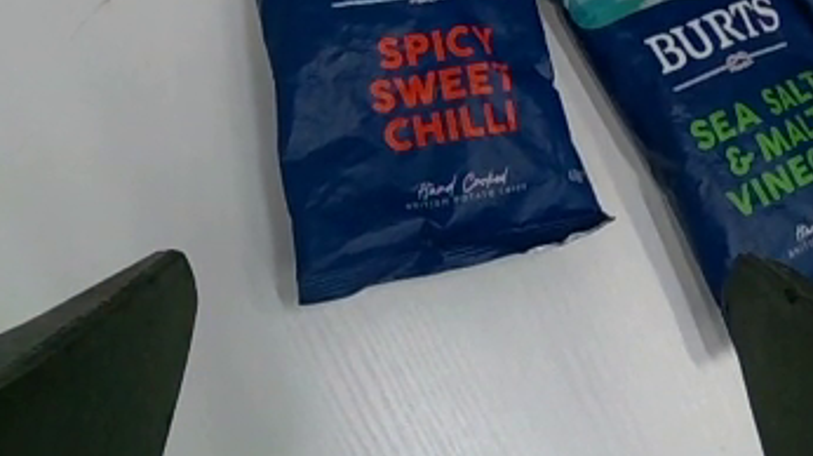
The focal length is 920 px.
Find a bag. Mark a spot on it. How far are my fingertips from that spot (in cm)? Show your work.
Where the fingertips would meet: pixel (466, 273), depth ≈ 14.9 cm
Bag: pixel (424, 146), depth ≈ 36.5 cm
Ahead = object depth - fingertip depth = 36.5 - 14.9 = 21.6 cm
Right of the fingertips ≈ -2.0 cm
Down from the fingertips ≈ -2.2 cm
Distance = sqrt(ahead^2 + right^2 + down^2) = sqrt(21.6^2 + (-2.0)^2 + (-2.2)^2) = 21.8 cm
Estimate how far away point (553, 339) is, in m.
0.387
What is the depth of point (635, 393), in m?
0.391
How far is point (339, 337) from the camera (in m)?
0.361
